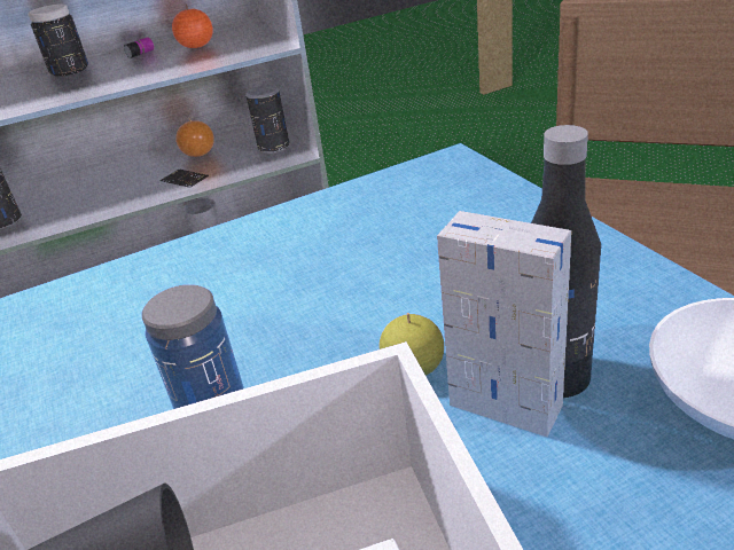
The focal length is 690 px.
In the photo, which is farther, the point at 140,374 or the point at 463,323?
the point at 140,374

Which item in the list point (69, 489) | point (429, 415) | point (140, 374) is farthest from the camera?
point (140, 374)

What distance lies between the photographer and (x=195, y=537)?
52.0 centimetres

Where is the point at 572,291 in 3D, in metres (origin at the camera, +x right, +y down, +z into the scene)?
(0.158, 0.013, 0.535)

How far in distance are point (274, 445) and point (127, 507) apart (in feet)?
0.44

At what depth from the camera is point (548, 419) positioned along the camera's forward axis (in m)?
0.56

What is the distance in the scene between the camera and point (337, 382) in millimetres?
483

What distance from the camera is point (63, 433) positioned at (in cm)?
63.6

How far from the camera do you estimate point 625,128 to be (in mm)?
1465

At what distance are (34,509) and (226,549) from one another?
0.441ft

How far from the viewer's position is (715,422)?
506 mm

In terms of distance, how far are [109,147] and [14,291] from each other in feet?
1.25

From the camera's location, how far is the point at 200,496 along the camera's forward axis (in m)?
0.50

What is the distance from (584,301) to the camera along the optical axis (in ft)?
1.78

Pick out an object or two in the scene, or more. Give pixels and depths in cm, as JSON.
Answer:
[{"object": "jar", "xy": [190, 345], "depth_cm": 54.1}, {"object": "box", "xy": [505, 317], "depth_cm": 51.8}]

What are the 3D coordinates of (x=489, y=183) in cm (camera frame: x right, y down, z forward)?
(16.4, -12.3, 93.6)

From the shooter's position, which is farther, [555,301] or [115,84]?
[115,84]

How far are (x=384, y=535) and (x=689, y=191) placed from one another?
1.23m
